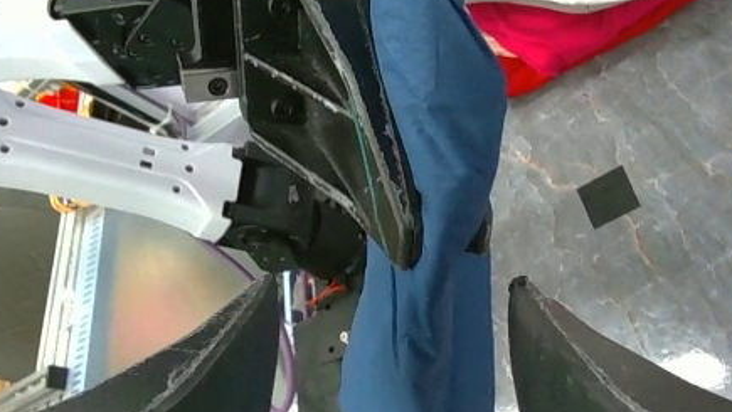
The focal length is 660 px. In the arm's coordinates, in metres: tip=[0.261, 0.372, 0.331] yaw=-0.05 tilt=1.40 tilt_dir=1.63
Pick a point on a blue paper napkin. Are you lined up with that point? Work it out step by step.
Blue paper napkin: at (418, 370)
Spot straight below the gripper: (400, 300)
Error right in the picture ≈ -0.003 m
Error up in the picture ≈ -0.013 m
Picture right, in the arm's axes = (cos(yaw), sin(yaw)) = (cos(-0.05), sin(-0.05)) = (0.999, -0.050)
Picture up, in the arm's axes = (-sin(yaw), cos(yaw)) = (0.050, 0.999)
Move = error right * picture right + error up * picture up = -0.003 * (0.999, -0.050) + (-0.013) * (0.050, 0.999) = (-0.004, -0.013) m
Goal = tip + move = (0.261, 0.372) + (-0.004, -0.013) = (0.257, 0.359) m
Length of the move = sqrt((-0.004)^2 + (-0.013)^2) = 0.014 m
Lined up (within 0.02 m)? 0.014 < 0.02, so yes
